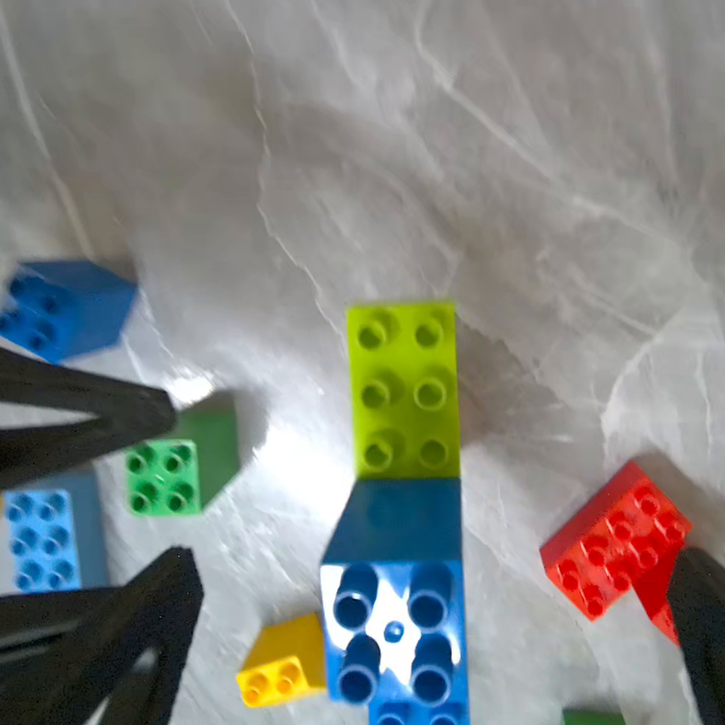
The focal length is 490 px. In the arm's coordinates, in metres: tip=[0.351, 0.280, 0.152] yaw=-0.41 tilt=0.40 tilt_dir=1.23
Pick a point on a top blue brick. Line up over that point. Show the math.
Top blue brick: at (394, 622)
Going straight down, the gripper lands at: (437, 530)
Error right in the image ≈ -0.010 m
Error up in the image ≈ -0.017 m
Image right, in the arm's axes = (cos(yaw), sin(yaw)) = (cos(-0.41), sin(-0.41)) = (0.917, -0.399)
Image up, in the arm's axes = (-sin(yaw), cos(yaw)) = (0.399, 0.917)
Move = error right × image right + error up × image up = -0.010 × (0.917, -0.399) + (-0.017) × (0.399, 0.917) = (-0.016, -0.012) m
New position = tip + move = (0.351, 0.280) + (-0.016, -0.012) = (0.335, 0.268) m
Length of the move = √((-0.016)² + (-0.012)²) = 0.02000 m
Lined up before moving (within 0.02 m)? 0.02000 ≥ 0.02, so no
